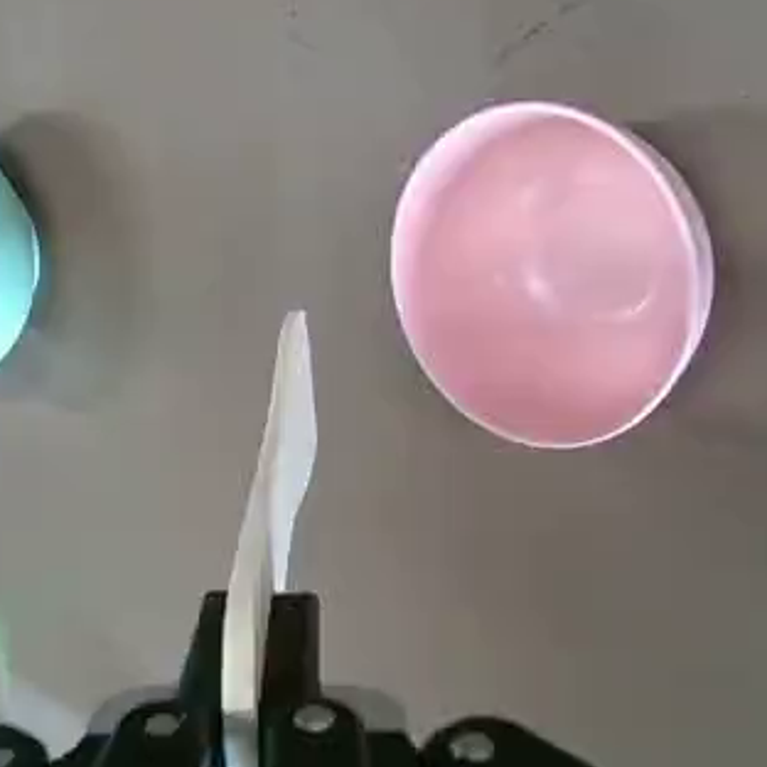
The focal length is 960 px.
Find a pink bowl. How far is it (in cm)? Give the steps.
Location: (554, 271)
Edge pixels: (474, 419), (619, 129)
Size in the image = sqrt((619 - 474)**2 + (419 - 129)**2) = 324 px
Actual size ~ 11.6 cm
Depth = focal length * actual size / size in the image = 960 * 11.6 / 324 = 34.4 cm
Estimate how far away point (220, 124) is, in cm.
50.6
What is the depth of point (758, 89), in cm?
31.8
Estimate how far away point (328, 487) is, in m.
0.497
